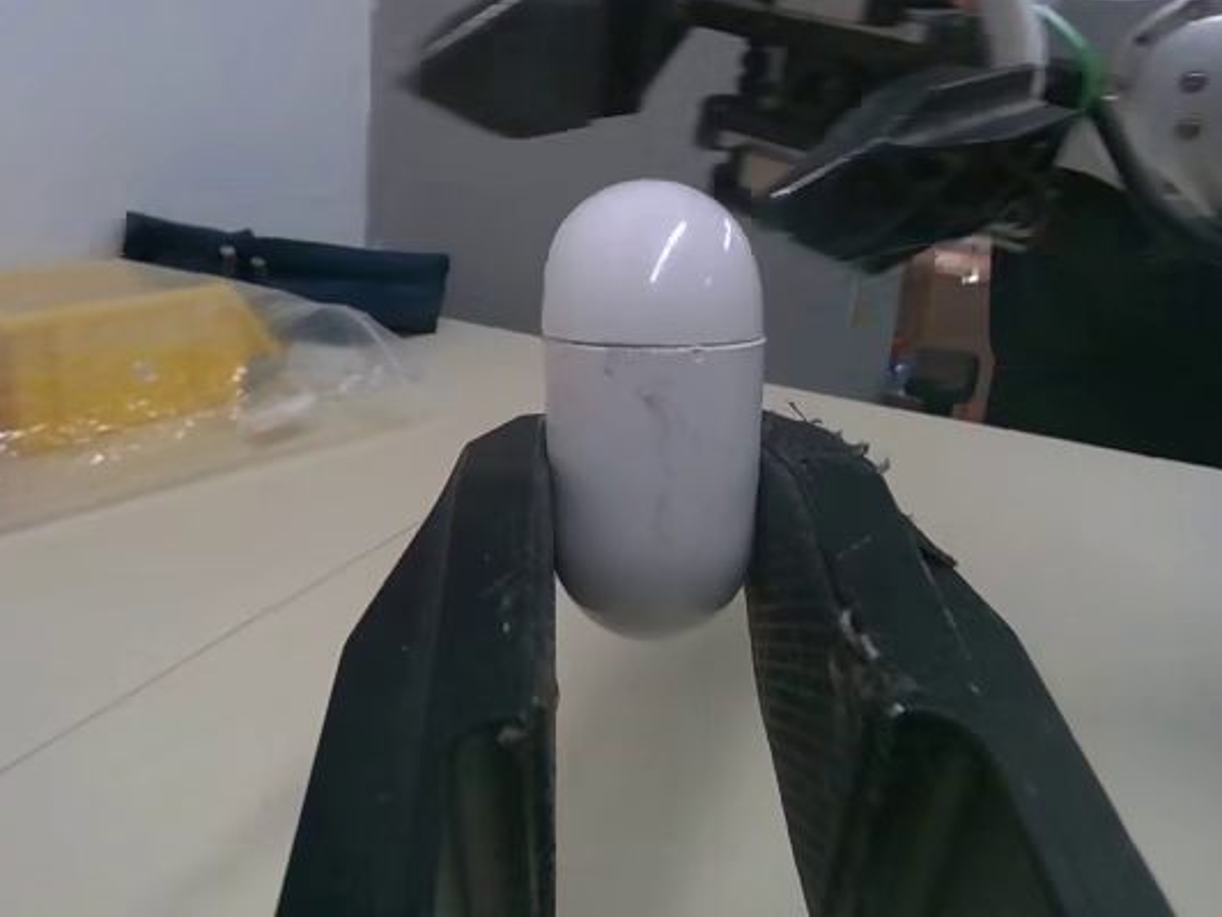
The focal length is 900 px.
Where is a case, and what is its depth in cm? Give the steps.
Pixel: (653, 403)
Edge pixels: (653, 180), (653, 635)
Size in pixels = 635 − 180 = 455 px
True size ≈ 4.3 cm
Distance = focal length × true size / size in pixels = 900 × 4.3 / 455 = 8.5 cm
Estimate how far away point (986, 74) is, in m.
0.151
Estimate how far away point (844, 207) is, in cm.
14.2
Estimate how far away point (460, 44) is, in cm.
16.5
